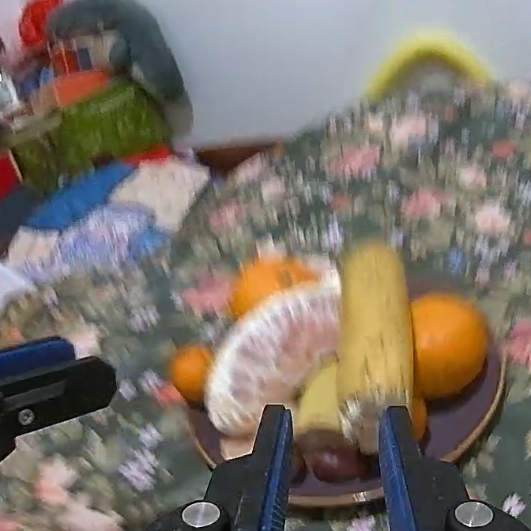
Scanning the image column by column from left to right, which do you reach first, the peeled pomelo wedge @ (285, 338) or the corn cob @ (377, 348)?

the peeled pomelo wedge

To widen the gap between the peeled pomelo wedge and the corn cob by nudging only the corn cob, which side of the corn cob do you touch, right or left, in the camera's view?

left

